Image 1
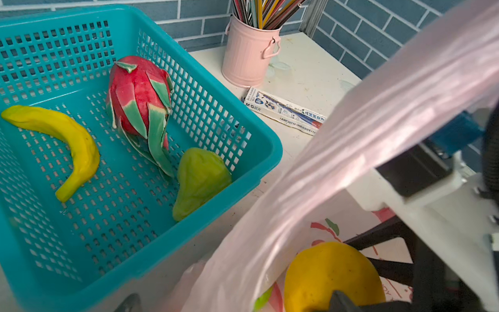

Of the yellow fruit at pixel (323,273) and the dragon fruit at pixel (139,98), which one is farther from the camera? The dragon fruit is further.
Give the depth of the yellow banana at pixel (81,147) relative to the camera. Depth: 317 mm.
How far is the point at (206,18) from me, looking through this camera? Around 573 mm.
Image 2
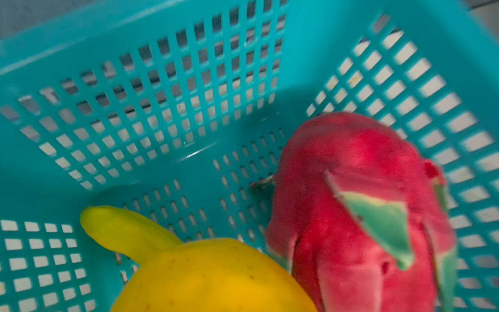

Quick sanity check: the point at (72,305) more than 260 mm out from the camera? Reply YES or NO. NO
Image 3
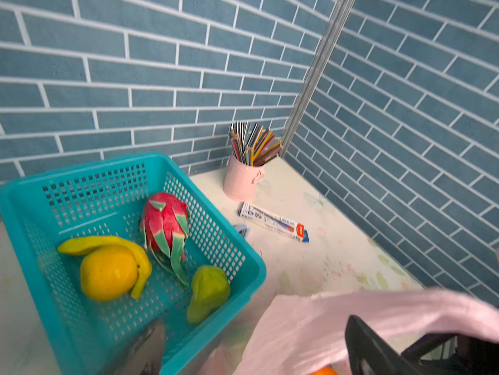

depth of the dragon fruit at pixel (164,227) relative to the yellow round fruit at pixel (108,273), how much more It's 73 mm deeper.
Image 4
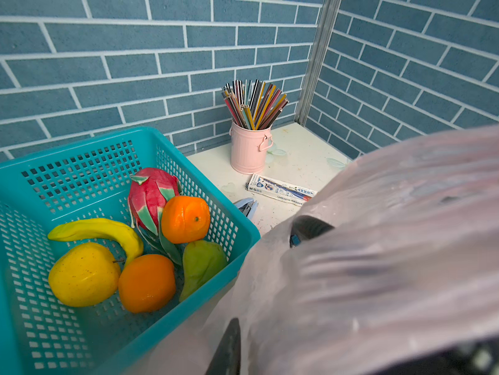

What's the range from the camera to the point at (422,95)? About 510 mm.
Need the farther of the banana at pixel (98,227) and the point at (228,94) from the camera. The more distant is the point at (228,94).
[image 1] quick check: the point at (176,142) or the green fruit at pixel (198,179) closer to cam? Looks like the green fruit at pixel (198,179).
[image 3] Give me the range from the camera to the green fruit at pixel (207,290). The green fruit at pixel (207,290) sits about 333 mm away.
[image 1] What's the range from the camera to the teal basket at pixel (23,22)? Maybe 319 mm.
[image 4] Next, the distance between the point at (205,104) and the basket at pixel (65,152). Straight line: 303 mm.
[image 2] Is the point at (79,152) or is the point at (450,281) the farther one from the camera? It's the point at (79,152).
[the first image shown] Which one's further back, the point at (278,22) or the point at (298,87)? The farther one is the point at (298,87).
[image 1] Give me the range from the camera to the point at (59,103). Its depth is about 384 mm.
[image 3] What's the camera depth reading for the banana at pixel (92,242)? 363 mm.
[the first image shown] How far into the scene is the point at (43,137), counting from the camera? 345 mm from the camera.
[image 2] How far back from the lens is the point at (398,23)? Somewhere near 141 mm.
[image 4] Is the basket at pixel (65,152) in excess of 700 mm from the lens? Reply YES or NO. NO
